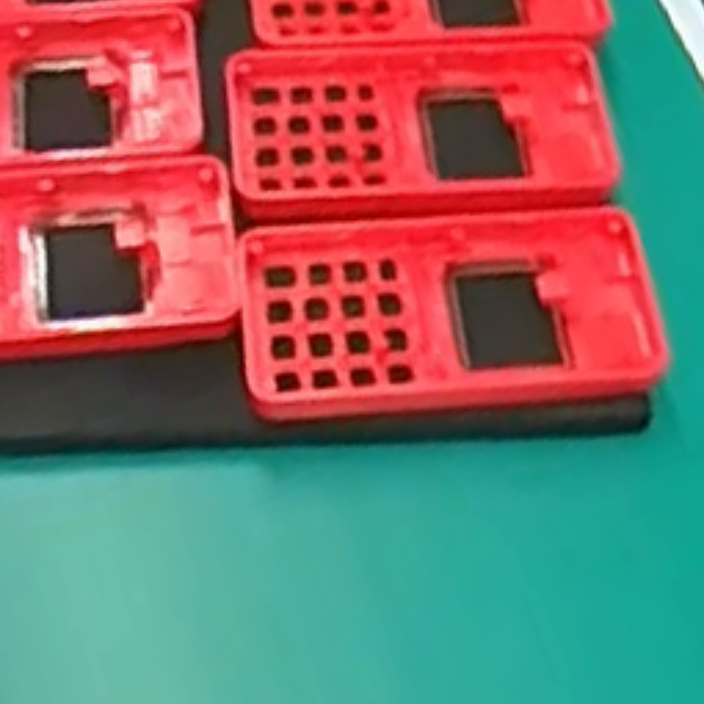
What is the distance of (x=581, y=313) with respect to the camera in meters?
0.520

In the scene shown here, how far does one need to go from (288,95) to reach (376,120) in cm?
3.1

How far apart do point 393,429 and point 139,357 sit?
77mm

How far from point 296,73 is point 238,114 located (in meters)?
0.027

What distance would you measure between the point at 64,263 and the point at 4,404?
0.176ft

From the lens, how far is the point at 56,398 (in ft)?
1.636

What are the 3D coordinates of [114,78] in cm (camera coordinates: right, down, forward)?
(-8.0, -9.1, 56.7)

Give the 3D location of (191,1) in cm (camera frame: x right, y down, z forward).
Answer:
(-5.5, -12.0, 57.7)

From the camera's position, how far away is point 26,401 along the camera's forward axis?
0.498 metres

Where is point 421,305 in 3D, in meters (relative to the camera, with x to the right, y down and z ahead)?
(0.021, -0.014, 0.520)

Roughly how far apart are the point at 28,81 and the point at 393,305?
0.149 metres

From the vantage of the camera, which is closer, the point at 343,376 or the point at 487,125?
the point at 343,376

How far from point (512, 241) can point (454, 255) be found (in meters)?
0.019

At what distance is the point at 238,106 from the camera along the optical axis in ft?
1.828

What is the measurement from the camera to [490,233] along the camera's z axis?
1.735ft

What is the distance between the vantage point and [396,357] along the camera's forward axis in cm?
50.9

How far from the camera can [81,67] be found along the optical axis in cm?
56.8

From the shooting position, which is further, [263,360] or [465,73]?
[465,73]

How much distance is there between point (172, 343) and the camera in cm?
50.1

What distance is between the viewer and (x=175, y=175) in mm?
536
